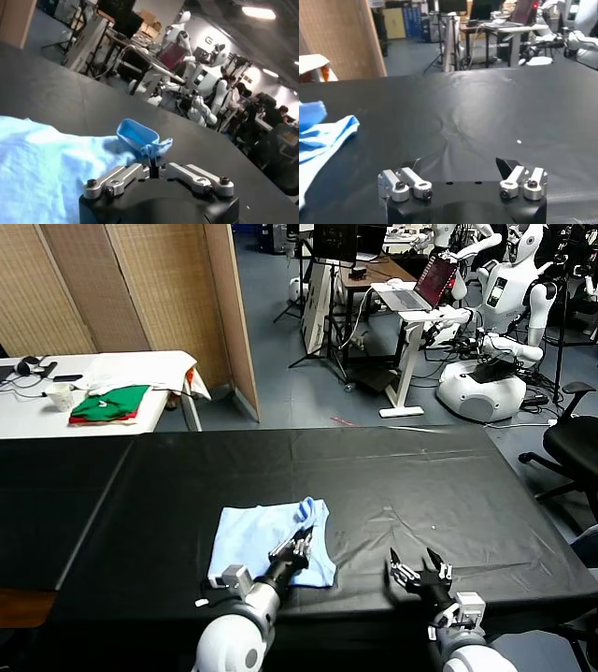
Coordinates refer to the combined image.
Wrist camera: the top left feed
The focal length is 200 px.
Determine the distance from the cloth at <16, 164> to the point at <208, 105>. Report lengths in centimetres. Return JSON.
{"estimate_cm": 198.6}
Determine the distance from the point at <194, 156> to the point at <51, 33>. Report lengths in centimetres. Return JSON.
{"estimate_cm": 425.7}
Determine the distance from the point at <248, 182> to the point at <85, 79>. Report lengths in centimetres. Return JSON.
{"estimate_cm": 53.7}
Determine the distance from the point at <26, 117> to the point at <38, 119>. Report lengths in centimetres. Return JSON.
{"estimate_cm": 1.7}
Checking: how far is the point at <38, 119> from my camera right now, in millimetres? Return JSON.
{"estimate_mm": 306}
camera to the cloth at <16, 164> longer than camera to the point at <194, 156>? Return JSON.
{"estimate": false}
